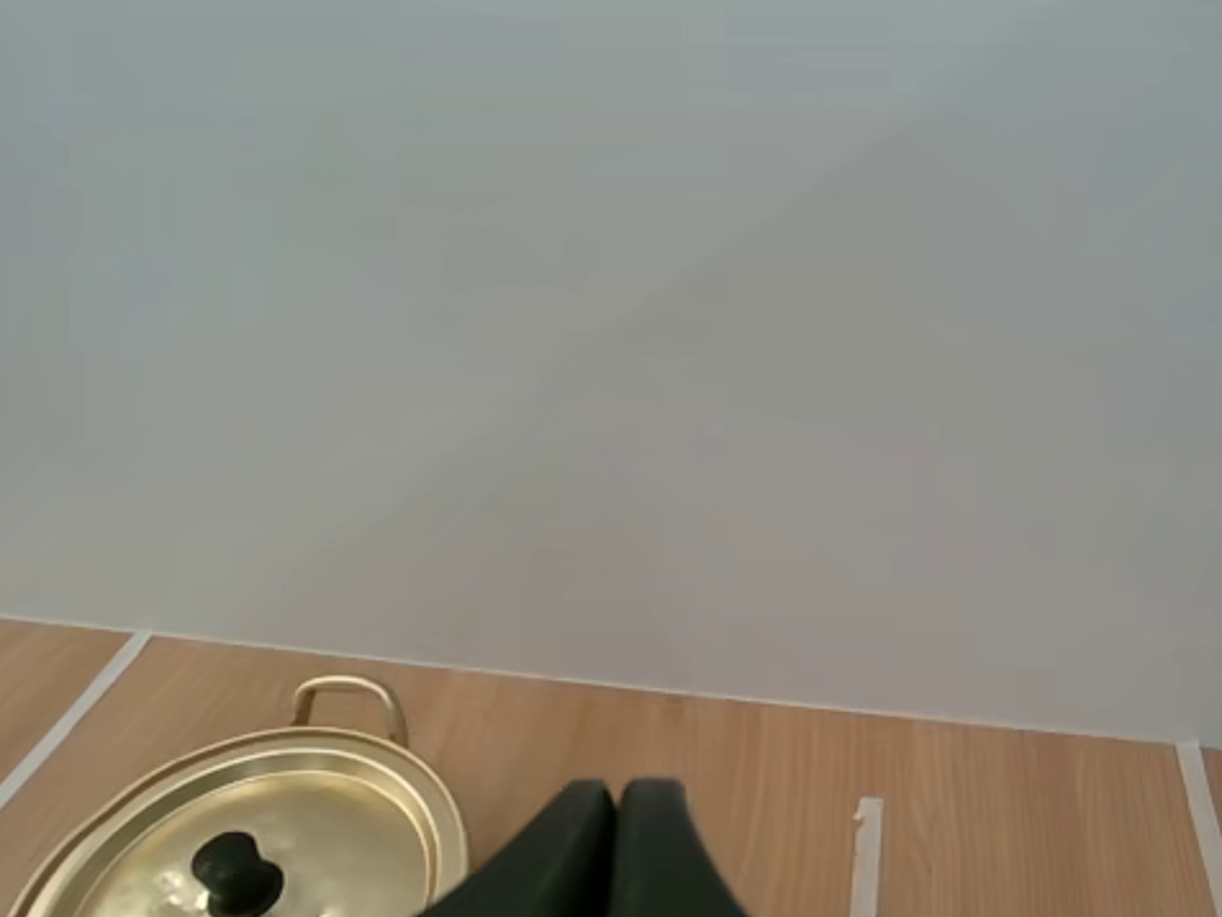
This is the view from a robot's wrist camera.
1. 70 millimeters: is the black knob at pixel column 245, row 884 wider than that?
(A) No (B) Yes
A
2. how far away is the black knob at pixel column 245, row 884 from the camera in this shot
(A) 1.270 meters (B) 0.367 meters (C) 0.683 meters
B
